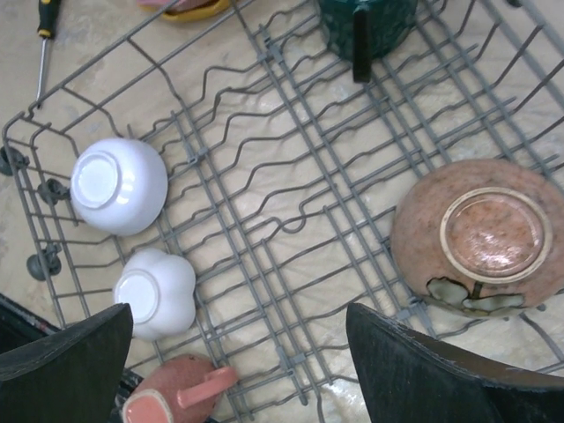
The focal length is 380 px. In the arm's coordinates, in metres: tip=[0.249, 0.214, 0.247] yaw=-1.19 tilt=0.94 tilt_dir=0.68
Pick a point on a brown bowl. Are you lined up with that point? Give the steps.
Brown bowl: pixel (486, 228)
Going straight down, the gripper lands at: (327, 287)
Gap right in the image ≈ 0.120 m
Gap up in the image ≈ 0.044 m
Image right, in the arm's axes = (cos(yaw), sin(yaw)) = (cos(-1.19), sin(-1.19)) = (0.372, -0.928)
Image up, in the arm's axes = (-sin(yaw), cos(yaw)) = (0.928, 0.372)
Move = gap right × image right + gap up × image up = 0.120 × (0.372, -0.928) + 0.044 × (0.928, 0.372) = (0.085, -0.095) m
New position = tip + move = (0.249, 0.214) + (0.085, -0.095) = (0.334, 0.119) m
Distance to move = √(0.085² + (-0.095)²) = 0.127 m
Lined up (within 0.02 m)? 0.127 ≥ 0.02, so no
